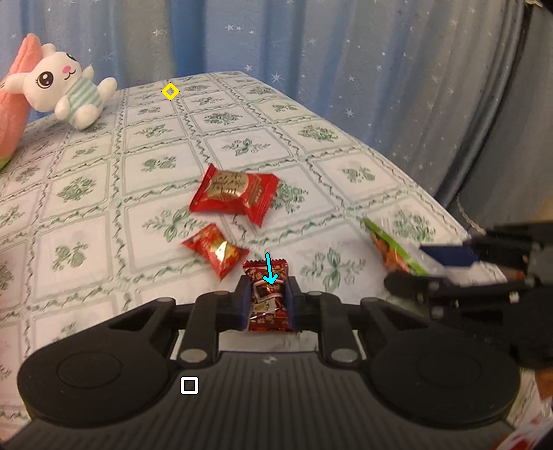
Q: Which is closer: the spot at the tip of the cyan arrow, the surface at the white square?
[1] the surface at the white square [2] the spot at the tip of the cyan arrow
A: [1]
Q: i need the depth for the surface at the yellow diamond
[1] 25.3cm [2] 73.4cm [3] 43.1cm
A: [3]
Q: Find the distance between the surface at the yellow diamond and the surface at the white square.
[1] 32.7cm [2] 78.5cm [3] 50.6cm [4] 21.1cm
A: [3]
